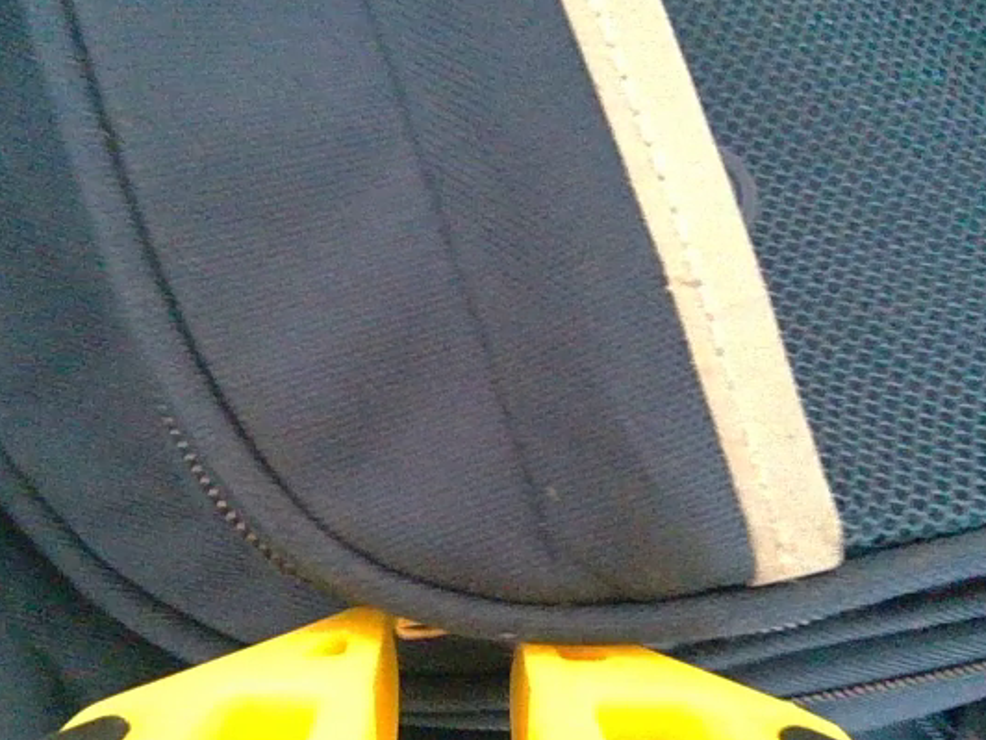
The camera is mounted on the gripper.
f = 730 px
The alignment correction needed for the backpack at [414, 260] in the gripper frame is 0.5 cm left and 5.3 cm up.
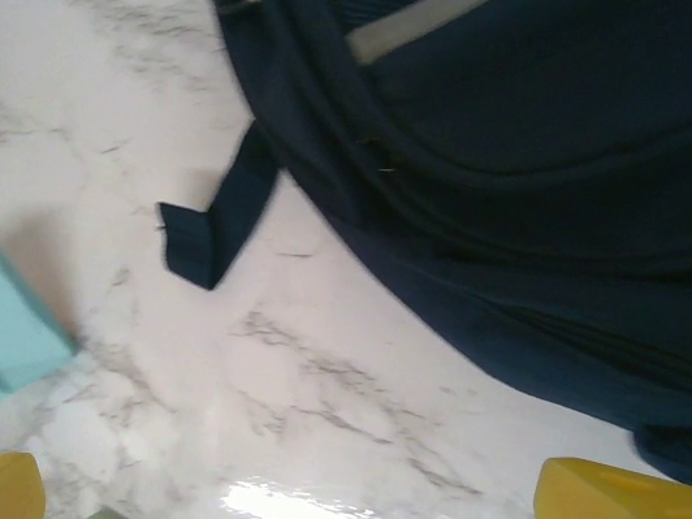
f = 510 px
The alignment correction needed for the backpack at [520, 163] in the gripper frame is 5.6 cm right and 4.5 cm up.
